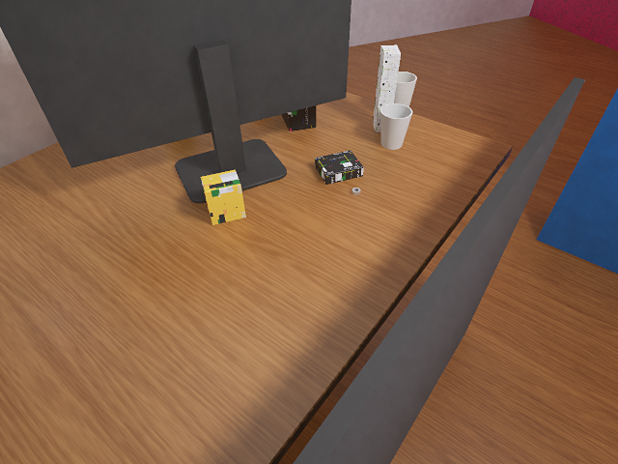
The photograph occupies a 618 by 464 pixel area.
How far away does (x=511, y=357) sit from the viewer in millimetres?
1425

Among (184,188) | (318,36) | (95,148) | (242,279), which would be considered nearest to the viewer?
(242,279)

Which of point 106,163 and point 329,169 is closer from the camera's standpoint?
point 329,169

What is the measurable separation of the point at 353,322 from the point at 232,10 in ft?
1.865

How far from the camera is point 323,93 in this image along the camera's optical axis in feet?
2.967

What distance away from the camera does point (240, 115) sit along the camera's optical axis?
84.6 centimetres

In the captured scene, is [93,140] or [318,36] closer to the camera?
[93,140]

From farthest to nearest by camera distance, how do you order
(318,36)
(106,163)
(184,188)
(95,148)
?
(106,163), (184,188), (318,36), (95,148)

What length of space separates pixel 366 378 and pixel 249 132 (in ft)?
2.593

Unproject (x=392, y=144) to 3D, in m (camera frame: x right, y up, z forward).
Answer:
(0.197, 0.206, 0.966)

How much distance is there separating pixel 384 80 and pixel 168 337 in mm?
714

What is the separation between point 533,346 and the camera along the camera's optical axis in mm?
1453

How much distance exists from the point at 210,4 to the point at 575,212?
1592 millimetres

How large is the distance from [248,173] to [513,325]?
1.181 metres

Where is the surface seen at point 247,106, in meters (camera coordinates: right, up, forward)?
(-0.126, 0.257, 0.841)

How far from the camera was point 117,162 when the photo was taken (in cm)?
95.1

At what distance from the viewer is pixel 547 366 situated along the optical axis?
1.398 metres

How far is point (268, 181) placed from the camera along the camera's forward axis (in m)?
0.885

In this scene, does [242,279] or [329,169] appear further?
[329,169]

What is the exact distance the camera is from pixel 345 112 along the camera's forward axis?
43.64 inches

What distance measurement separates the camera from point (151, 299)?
26.47 inches

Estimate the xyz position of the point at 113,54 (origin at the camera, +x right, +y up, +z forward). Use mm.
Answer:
(-320, 290, 671)

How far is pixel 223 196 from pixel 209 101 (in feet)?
0.594
